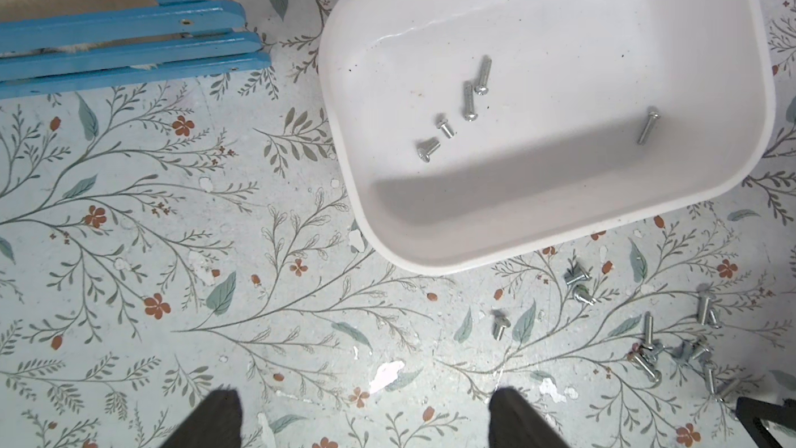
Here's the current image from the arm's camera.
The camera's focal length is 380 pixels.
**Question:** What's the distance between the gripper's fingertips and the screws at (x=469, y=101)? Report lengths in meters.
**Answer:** 0.217

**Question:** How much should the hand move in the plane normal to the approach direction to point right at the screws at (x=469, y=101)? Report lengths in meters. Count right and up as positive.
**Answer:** (0.068, 0.021)

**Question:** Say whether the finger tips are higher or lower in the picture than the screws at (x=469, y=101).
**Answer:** lower

